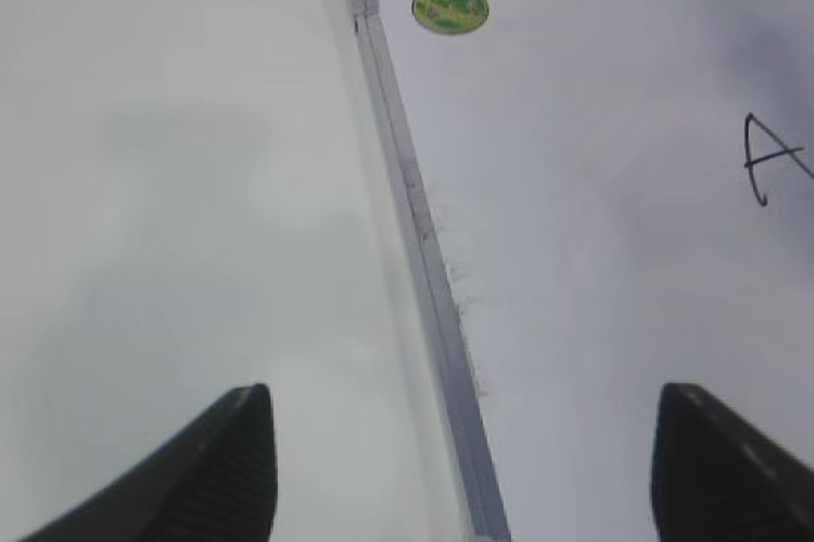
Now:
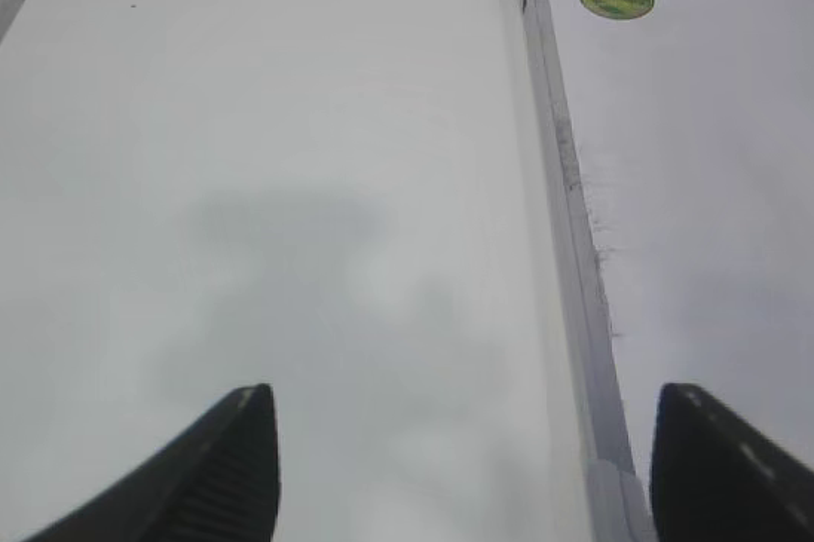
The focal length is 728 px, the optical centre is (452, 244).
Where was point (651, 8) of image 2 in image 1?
[486, 17]
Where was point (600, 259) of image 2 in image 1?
[460, 312]
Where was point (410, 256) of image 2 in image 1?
[266, 340]
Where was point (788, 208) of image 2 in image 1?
[635, 227]
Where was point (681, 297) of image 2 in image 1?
[542, 341]
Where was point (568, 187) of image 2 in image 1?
[421, 236]
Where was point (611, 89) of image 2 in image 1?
[454, 117]
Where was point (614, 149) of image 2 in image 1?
[463, 185]
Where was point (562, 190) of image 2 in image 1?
[416, 240]
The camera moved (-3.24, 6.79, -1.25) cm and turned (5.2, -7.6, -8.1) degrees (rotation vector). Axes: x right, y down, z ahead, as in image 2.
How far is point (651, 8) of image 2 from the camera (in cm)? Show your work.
In image 1: (486, 17)
Lens distortion: small
Without the rotation = (486, 17) rotated by (-5.2, 7.6, 8.1) degrees = (609, 98)
Parallax in y = 98 − 8 = 90 px
Pixels from centre = 98 − 244 = -146 px
Depth = (focal length × move down − pixels from centre × move ahead) / parallax = (728 × 6.79 − (-146) × (-1.25)) / 90 = (4943.12 − 182.5) / 90 = 4760.62 / 90 = 52.9 cm
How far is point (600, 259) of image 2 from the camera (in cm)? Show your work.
In image 1: (460, 312)
Lens distortion: small
Without the rotation = (460, 312) rotated by (-5.2, 7.6, 8.1) degrees = (543, 388)
Parallax in y = 388 − 259 = 129 px
Pixels from centre = 388 − 244 = 144 px
Depth = (focal length × move down − pixels from centre × move ahead) / parallax = (728 × 6.79 − 144 × (-1.25)) / 129 = (4943.12 − (-180)) / 129 = 5123.12 / 129 = 39.7 cm
